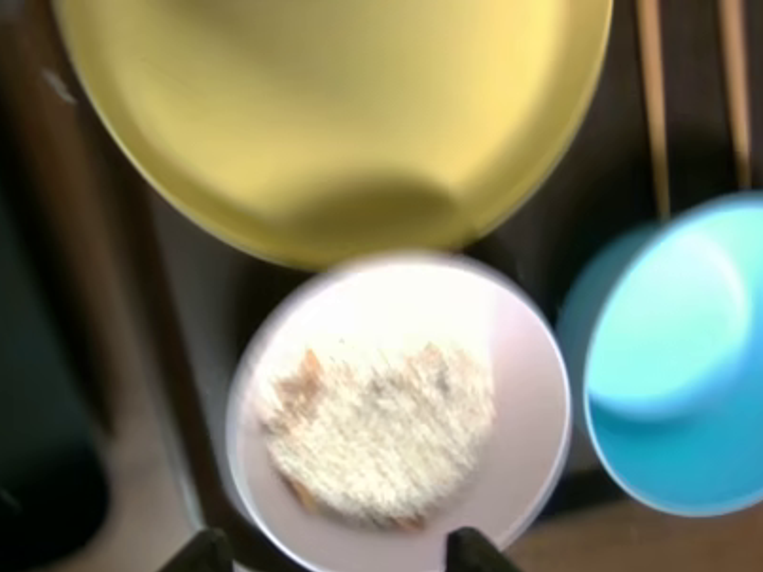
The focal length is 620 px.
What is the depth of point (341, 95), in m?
0.219
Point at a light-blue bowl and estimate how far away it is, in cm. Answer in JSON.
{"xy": [716, 319], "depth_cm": 26.1}
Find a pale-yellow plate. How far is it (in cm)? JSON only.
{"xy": [347, 129], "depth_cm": 22.2}
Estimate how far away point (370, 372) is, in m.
0.238
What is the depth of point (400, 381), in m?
0.241
